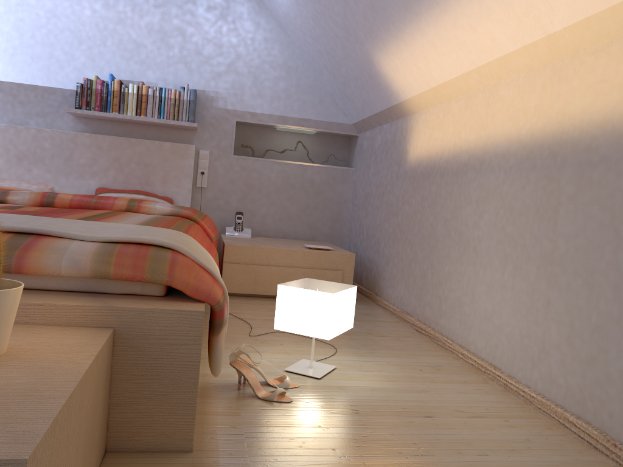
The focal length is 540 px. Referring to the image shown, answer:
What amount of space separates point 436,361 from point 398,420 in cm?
75

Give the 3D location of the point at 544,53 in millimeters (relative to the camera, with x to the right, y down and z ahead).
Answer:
(856, -663, 1984)

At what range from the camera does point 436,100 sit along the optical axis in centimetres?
293

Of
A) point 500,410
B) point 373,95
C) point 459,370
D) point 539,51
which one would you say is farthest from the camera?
point 373,95

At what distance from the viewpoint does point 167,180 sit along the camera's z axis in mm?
4108

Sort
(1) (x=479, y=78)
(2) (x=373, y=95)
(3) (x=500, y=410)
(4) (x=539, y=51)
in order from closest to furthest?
(3) (x=500, y=410)
(4) (x=539, y=51)
(1) (x=479, y=78)
(2) (x=373, y=95)

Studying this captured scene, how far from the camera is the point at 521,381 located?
201 centimetres

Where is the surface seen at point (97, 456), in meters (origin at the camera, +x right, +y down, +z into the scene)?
(-0.47, 0.49, 1.19)

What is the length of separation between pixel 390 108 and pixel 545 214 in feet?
5.90

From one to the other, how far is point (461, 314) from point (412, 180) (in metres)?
1.00

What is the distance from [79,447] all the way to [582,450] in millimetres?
1371

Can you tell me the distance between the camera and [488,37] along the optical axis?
2.19 meters

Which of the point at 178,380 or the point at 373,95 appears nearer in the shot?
the point at 178,380

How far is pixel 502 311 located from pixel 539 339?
0.85ft

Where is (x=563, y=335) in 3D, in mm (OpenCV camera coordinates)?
(842, 341, 1805)

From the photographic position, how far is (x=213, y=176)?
427 cm

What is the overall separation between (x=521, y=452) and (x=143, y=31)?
3.83 meters

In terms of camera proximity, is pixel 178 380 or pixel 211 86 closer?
pixel 178 380

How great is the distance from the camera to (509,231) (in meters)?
2.17

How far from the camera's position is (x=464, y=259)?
2519 mm

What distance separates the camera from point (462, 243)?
255 centimetres

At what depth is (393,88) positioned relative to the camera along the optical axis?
3.30m
